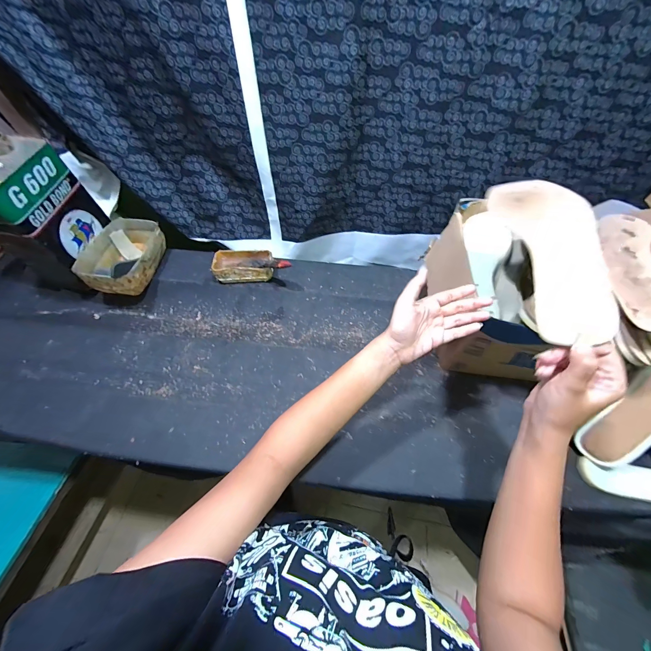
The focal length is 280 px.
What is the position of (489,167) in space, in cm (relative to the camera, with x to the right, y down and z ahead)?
(36.6, -35.1, 63.0)

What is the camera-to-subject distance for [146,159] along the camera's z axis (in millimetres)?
669

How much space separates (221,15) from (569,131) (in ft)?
2.18

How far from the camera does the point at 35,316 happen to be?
2.072 ft

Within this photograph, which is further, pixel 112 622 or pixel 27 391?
pixel 27 391

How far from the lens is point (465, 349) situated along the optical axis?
1.521 ft

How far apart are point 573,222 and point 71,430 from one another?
2.544 ft

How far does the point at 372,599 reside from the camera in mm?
244

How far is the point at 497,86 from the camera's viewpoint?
20.47 inches

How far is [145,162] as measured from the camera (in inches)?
26.32

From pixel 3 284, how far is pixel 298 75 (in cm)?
77.9

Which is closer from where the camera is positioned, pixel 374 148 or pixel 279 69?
pixel 279 69

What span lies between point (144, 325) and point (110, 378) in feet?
0.43

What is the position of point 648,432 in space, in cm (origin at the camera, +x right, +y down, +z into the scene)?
(43.9, 14.5, 38.4)

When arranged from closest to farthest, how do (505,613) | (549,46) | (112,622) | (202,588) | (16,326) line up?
(112,622) < (202,588) < (505,613) < (549,46) < (16,326)

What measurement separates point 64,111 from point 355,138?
573mm

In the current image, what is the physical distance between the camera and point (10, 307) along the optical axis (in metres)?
0.61

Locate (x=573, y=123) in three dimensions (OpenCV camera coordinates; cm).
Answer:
(47.7, -38.8, 54.4)

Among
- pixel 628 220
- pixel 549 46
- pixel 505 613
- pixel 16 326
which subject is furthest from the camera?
pixel 16 326

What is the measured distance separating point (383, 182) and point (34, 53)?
707 millimetres

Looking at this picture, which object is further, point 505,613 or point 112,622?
point 505,613

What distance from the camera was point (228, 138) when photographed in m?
0.60

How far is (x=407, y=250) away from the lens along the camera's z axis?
33.19 inches
